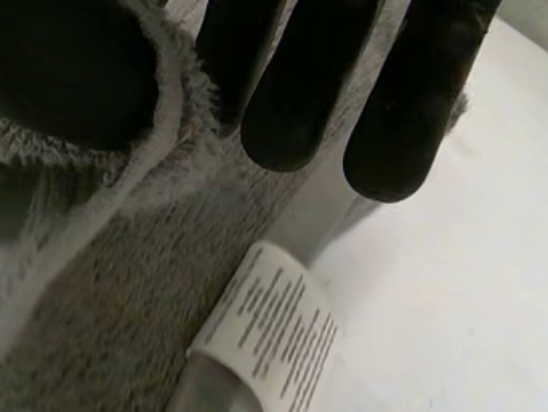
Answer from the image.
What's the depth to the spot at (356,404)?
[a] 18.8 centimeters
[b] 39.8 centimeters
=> a
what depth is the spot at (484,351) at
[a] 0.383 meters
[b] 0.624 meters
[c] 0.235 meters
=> c
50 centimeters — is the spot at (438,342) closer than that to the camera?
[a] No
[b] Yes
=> b
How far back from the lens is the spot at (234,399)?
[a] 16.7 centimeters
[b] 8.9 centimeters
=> a
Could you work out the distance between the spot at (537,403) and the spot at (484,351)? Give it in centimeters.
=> 2.3 centimeters
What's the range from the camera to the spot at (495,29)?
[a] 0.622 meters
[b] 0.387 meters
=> a
